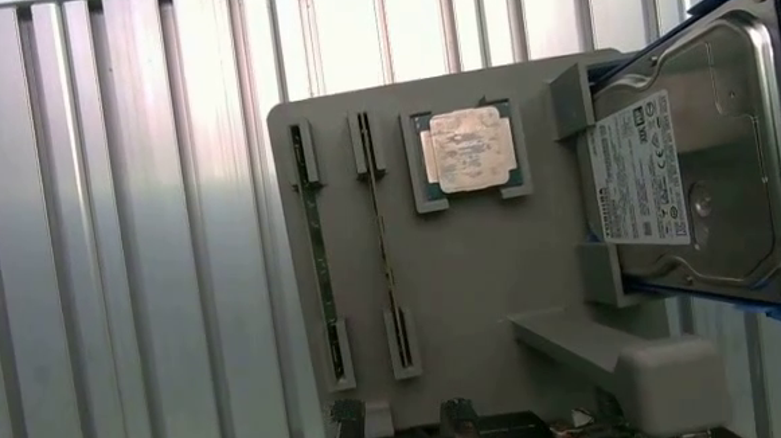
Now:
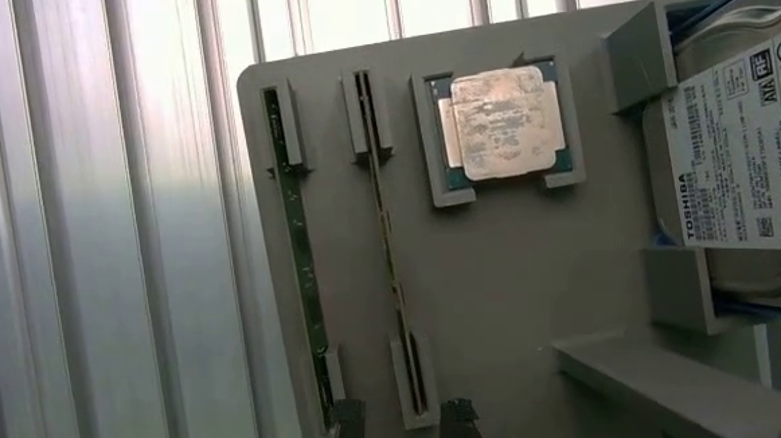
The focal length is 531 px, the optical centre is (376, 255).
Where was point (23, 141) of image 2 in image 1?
[102, 161]
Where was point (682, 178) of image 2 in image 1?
[601, 191]
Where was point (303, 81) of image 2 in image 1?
[317, 116]
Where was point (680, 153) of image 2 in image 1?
[599, 173]
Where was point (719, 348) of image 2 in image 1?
[637, 319]
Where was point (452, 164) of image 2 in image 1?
[430, 180]
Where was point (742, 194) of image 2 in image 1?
[634, 205]
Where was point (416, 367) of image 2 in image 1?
[403, 333]
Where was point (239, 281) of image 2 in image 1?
[268, 269]
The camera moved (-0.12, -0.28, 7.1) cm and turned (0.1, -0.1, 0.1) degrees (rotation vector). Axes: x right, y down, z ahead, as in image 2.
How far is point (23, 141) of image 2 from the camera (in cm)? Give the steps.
In image 1: (102, 161)
Lens distortion: small
Without the rotation = (102, 161) rotated by (-0.1, 0.1, -0.1) degrees = (103, 163)
Parallax in x = 103 - 23 = 80 px
Pixels from centre = 103 - 376 = -273 px
Depth = (focal length * move right - pixels from centre * move ahead) / parallax = (531 * (-0.12) - (-273) * 7.1) / 80 = (-63.72 - (-1938.3)) / 80 = 1874.58 / 80 = 23.4 cm
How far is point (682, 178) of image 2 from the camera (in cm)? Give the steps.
In image 1: (601, 191)
Lens distortion: small
Without the rotation = (601, 191) rotated by (-0.1, 0.1, -0.1) degrees = (602, 191)
Parallax in x = 602 - 682 = -80 px
Pixels from centre = 602 - 376 = 226 px
Depth = (focal length * move right - pixels from centre * move ahead) / parallax = (531 * (-0.12) - 226 * 7.1) / (-80) = (-63.72 - 1604.6) / (-80) = -1668.32 / (-80) = 20.9 cm
